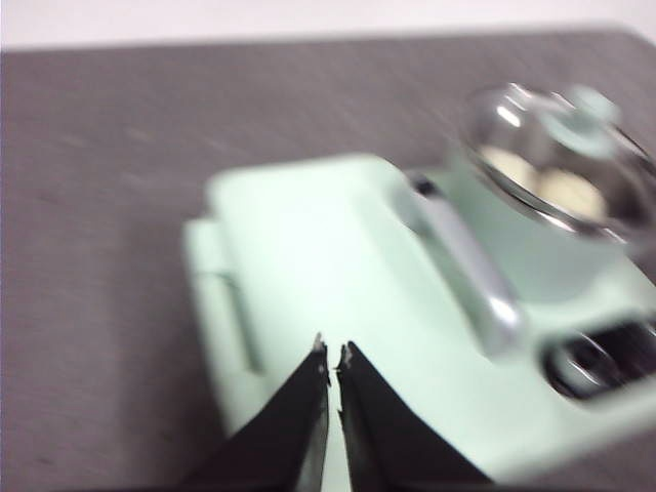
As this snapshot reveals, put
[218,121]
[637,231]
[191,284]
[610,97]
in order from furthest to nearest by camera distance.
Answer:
[610,97] > [218,121] > [191,284] > [637,231]

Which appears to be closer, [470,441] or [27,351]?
[470,441]

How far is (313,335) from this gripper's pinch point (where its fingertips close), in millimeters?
165

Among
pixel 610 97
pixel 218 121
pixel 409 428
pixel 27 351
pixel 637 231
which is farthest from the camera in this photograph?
pixel 610 97

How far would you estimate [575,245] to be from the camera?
31.8 cm

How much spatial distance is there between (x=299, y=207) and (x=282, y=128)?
0.783 ft

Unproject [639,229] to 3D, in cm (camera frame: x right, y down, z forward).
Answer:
(21.0, -1.2, 32.4)

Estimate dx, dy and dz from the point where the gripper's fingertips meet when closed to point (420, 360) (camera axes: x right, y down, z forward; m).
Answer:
(0.051, 0.040, 0.162)

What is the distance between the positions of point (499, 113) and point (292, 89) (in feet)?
1.03

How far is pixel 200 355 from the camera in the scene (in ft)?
1.18

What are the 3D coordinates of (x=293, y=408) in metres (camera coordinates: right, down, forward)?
(-0.008, 0.030, 0.087)

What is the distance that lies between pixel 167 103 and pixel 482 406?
48.3 cm

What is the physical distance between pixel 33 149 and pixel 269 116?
0.25 meters

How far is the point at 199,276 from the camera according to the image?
1.055 ft

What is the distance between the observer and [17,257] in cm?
39.1

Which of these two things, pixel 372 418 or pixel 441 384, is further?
pixel 441 384

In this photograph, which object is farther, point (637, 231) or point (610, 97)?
point (610, 97)

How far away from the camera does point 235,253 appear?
321mm

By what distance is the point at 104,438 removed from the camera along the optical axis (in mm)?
311

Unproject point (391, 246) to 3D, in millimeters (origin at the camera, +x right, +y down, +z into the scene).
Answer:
(41, 0, 341)

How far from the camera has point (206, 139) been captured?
1.730 ft

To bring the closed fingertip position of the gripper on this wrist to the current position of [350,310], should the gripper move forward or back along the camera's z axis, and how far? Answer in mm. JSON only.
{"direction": "forward", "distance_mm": 178}

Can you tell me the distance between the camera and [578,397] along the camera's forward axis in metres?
0.32

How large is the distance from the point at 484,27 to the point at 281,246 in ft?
2.31

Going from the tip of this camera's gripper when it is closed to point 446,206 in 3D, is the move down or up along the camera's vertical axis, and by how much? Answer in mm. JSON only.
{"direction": "up", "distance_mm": 57}

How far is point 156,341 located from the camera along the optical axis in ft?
1.18

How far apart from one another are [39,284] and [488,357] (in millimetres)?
348
